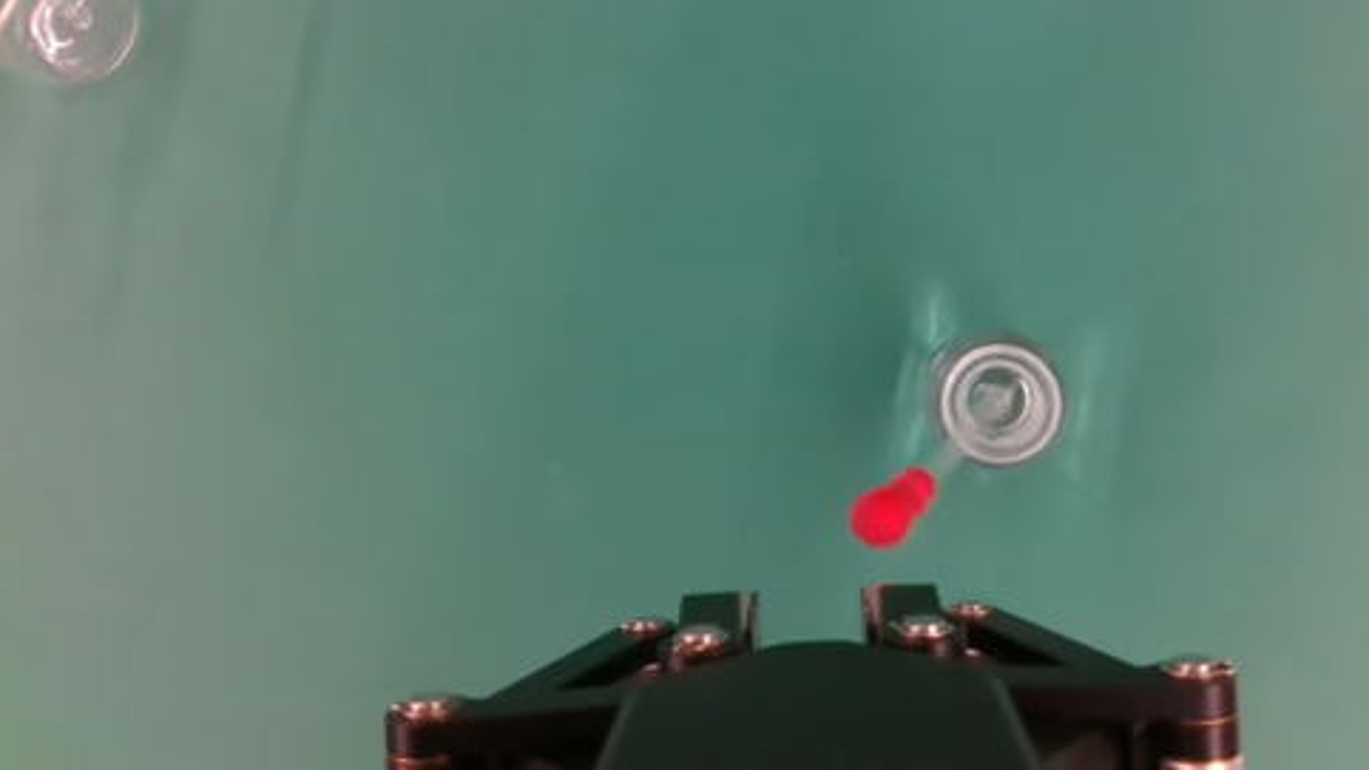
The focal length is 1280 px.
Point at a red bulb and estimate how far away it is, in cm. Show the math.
Location: (887, 512)
Endpoints: (860, 539), (926, 473)
Size in the image = √((926 - 860)² + (539 - 473)²) = 93 px
Actual size ≈ 3.4 cm
Distance = focal length × actual size / size in the image = 1280 × 3.4 / 93 = 46.8 cm
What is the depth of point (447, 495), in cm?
48.0
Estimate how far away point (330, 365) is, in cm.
48.5
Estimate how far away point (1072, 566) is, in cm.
46.2
